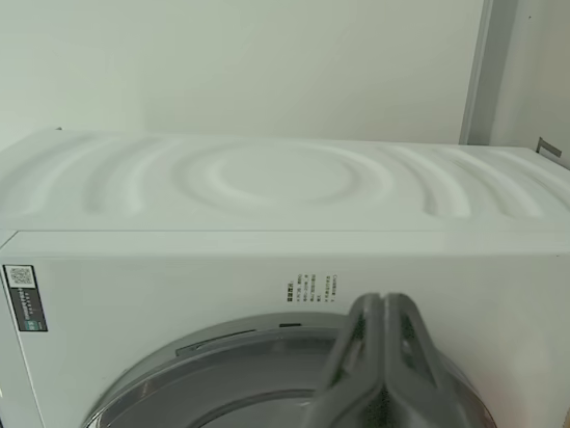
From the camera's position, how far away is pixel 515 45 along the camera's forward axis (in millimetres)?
969

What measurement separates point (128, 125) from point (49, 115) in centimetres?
13.3

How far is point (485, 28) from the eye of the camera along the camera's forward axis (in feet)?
3.123

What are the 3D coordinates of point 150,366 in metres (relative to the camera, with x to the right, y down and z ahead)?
(-0.132, 0.149, 0.502)

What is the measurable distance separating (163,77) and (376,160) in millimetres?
455

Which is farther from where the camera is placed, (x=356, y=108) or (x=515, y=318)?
(x=356, y=108)

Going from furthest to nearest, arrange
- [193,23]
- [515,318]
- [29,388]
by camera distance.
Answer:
1. [193,23]
2. [29,388]
3. [515,318]

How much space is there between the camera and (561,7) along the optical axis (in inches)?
34.97

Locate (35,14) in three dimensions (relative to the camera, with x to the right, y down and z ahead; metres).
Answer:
(-0.406, -0.322, 0.970)

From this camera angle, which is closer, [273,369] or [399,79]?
[273,369]

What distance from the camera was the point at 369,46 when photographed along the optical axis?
96.9 centimetres

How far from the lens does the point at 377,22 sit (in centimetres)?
95.9

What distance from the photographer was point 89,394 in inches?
21.33

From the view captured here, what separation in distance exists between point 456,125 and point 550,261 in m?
0.594

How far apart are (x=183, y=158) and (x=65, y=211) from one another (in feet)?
0.641

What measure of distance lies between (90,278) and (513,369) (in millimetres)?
426

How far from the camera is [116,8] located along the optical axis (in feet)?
3.165

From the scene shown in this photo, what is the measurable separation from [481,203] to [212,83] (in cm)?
58.6

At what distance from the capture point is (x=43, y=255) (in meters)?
0.515

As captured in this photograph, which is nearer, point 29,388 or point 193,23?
point 29,388

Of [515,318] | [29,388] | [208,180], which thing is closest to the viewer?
[515,318]

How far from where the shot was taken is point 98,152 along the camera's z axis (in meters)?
0.805

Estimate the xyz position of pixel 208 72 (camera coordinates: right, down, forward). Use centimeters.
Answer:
(-13.1, -24.4, 98.8)
